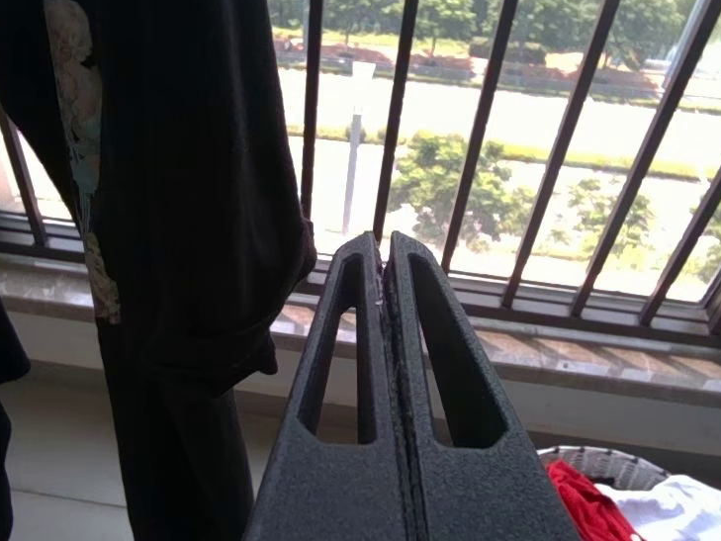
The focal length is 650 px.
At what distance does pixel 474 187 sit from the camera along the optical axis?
1.141 metres

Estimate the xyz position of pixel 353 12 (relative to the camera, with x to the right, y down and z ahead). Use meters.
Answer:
(-0.010, -0.381, 0.956)

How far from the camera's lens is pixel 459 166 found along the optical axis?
111.2cm

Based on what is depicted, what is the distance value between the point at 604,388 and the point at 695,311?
244 mm

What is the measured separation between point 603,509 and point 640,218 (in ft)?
1.681

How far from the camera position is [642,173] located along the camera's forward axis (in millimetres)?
1048

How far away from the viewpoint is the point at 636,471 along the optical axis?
102.0cm

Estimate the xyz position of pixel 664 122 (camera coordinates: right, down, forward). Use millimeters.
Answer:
(455, -223, 992)

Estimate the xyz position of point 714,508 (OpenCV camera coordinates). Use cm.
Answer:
(50.9, 34.3, 94.6)

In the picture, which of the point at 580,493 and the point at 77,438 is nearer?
the point at 580,493

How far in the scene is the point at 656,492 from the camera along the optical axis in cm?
96.9

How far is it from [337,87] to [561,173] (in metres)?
0.400

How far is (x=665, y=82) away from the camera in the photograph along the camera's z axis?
97.2 centimetres

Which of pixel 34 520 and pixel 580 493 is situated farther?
pixel 34 520

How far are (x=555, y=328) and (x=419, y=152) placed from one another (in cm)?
44.0

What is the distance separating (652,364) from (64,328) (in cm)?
117.5

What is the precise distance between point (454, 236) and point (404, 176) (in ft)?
0.462

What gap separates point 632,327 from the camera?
1.230 meters

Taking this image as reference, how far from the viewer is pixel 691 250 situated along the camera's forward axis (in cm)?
120.2

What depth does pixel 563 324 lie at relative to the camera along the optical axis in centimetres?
124.7

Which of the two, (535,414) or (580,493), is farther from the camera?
(535,414)
